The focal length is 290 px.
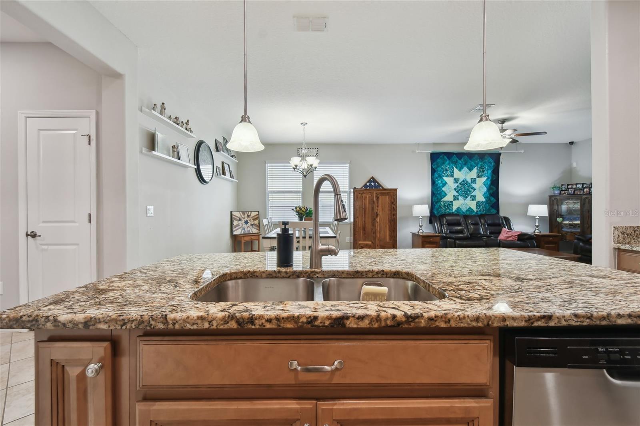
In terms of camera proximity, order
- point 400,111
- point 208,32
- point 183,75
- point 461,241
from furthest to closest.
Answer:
point 461,241 > point 400,111 > point 183,75 > point 208,32

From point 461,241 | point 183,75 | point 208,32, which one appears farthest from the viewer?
point 461,241

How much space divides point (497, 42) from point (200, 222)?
417cm

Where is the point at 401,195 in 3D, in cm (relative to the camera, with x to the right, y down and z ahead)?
(187, -41, 657)

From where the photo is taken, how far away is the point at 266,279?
119 cm

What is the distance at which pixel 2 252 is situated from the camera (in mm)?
2713

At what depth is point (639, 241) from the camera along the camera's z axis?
1.81 metres

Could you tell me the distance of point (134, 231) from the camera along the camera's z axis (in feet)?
8.59

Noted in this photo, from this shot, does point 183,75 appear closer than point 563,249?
Yes

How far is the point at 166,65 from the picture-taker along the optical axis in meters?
2.94

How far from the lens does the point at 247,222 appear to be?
613 centimetres

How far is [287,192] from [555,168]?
6.15 meters

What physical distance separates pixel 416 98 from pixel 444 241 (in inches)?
125

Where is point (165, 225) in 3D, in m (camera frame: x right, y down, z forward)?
(-1.76, 0.14, 3.28)

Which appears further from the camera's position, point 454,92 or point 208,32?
point 454,92

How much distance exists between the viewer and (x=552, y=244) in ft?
19.2

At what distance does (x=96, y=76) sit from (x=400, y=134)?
4777 mm

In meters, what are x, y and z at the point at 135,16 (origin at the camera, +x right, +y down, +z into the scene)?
(-1.43, -1.52, 2.22)

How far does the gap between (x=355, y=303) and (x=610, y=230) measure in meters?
2.06

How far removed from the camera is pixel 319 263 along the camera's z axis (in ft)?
3.98

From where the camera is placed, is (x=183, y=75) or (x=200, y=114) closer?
(x=183, y=75)

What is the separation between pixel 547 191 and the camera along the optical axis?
21.6 feet

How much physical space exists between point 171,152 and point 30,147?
3.90 feet
